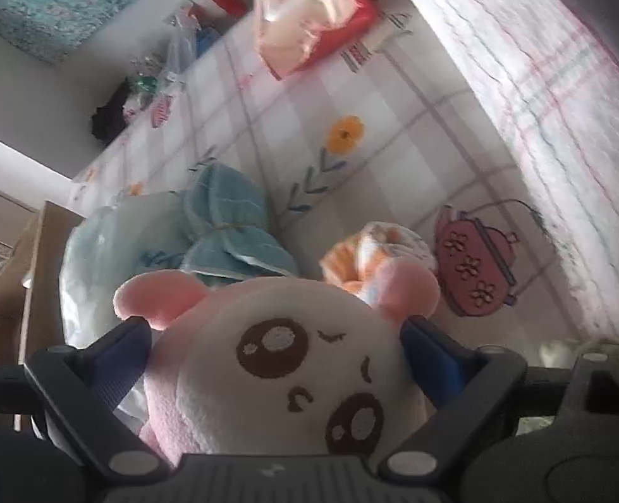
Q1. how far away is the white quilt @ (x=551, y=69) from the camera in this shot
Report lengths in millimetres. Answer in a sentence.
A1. The estimated depth of the white quilt @ (x=551, y=69) from the camera is 205 mm.

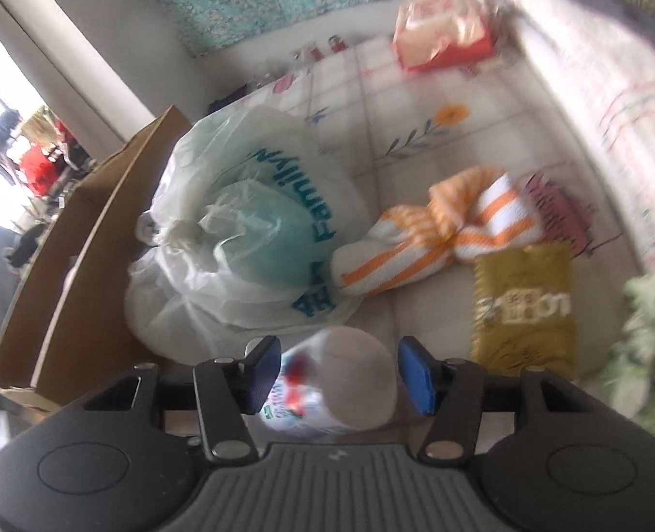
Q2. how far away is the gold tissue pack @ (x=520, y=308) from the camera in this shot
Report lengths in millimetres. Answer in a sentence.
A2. The estimated depth of the gold tissue pack @ (x=520, y=308) from the camera is 153 mm.

